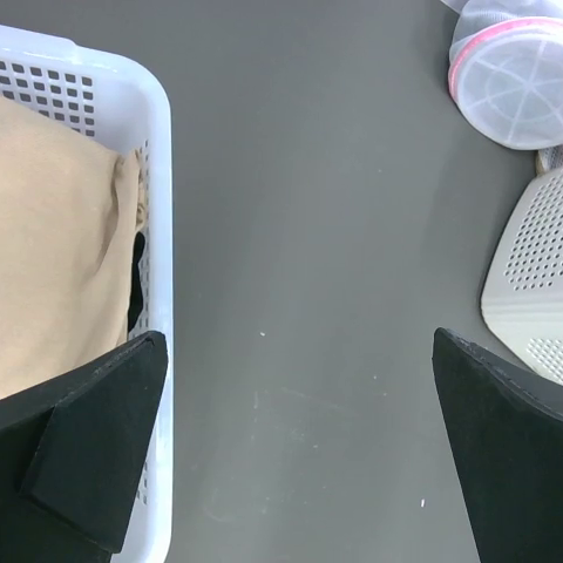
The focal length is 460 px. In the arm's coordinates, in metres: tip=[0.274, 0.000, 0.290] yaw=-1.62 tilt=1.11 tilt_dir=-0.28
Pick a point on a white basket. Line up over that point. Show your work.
White basket: pixel (102, 94)
Where the gripper would land: (170, 357)
Offset right in the image ≈ -0.070 m
Offset up in the image ≈ 0.180 m
Image right, in the arm's axes = (cos(yaw), sin(yaw)) = (cos(-1.62), sin(-1.62)) = (-0.049, -0.999)
Image up, in the arm's axes = (-sin(yaw), cos(yaw)) = (0.999, -0.049)
Move = offset right · image right + offset up · image up = -0.070 · (-0.049, -0.999) + 0.180 · (0.999, -0.049) = (0.183, 0.061) m
Target = tip + move = (0.274, 0.000) + (0.183, 0.061) = (0.457, 0.061) m
Length of the move = √(0.183² + 0.061²) = 0.193 m
Lined up before moving (within 0.02 m)? 0.193 ≥ 0.02, so no
